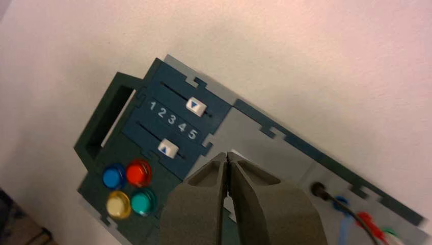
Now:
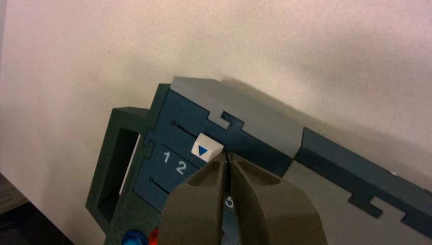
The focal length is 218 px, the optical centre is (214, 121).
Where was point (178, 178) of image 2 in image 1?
[158, 120]
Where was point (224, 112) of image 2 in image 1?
[196, 77]
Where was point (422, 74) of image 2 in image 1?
[310, 81]
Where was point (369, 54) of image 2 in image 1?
[285, 67]
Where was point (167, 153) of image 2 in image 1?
[154, 103]
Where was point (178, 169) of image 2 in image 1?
[159, 113]
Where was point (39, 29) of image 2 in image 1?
[46, 16]
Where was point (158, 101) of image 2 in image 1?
[153, 69]
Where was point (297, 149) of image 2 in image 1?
[234, 100]
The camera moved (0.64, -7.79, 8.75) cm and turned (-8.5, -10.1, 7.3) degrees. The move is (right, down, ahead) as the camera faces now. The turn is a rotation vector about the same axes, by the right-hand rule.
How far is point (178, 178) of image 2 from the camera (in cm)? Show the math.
Same point in image 1: (158, 120)
Lens distortion: small
Without the rotation = (158, 120) rotated by (8.5, 10.1, -7.3) degrees = (195, 93)
Disparity in y = 93 - 178 = -85 px
Pixels from centre = 93 - 121 = -28 px
Depth = (focal length · move down - pixels from centre · move ahead) / disparity = (218 · (-7.79) - (-28) · 8.75) / (-85) = (-1698.22 - (-245)) / (-85) = -1453.22 / (-85) = 17.1 cm
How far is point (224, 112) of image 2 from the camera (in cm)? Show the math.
Same point in image 1: (196, 77)
Lens distortion: small
Without the rotation = (196, 77) rotated by (8.5, 10.1, -7.3) degrees = (227, 42)
Disparity in y = 42 - 112 = -70 px
Pixels from centre = 42 - 121 = -79 px
Depth = (focal length · move down - pixels from centre · move ahead) / disparity = (218 · (-7.79) - (-79) · 8.75) / (-70) = (-1698.22 - (-691.25)) / (-70) = -1006.97 / (-70) = 14.4 cm
